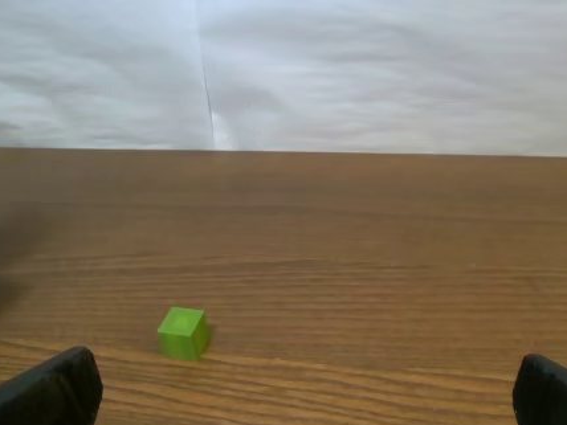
- How far from the tips of my gripper is the green cube near (183, 332) in mm?
- 234 mm.
